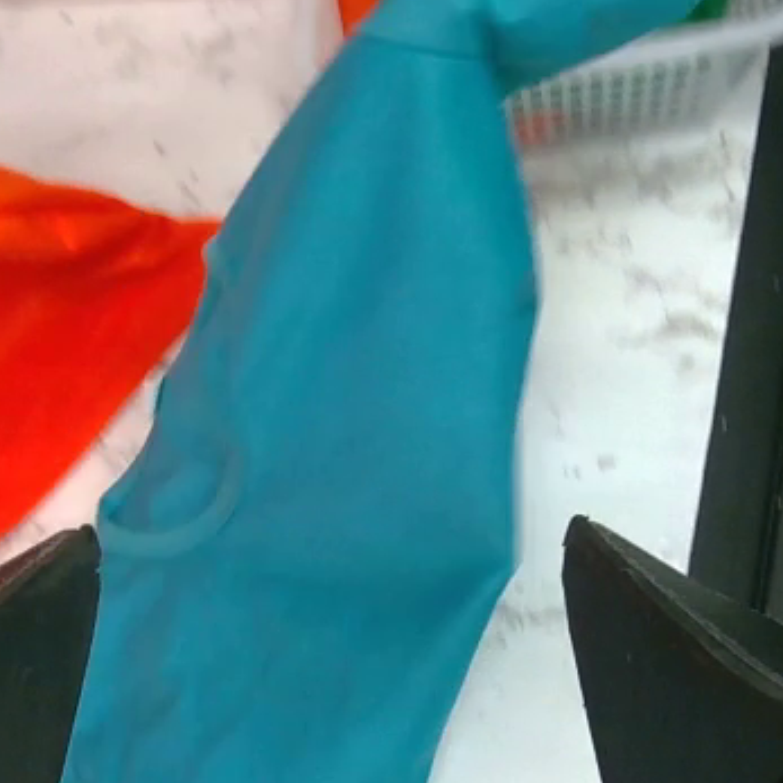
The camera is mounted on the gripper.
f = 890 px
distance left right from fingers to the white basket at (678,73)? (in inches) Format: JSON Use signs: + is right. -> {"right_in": 7.1}
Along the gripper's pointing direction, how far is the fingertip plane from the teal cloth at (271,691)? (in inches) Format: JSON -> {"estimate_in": 3.5}
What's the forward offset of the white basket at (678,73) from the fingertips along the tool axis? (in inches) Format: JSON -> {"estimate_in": 14.1}
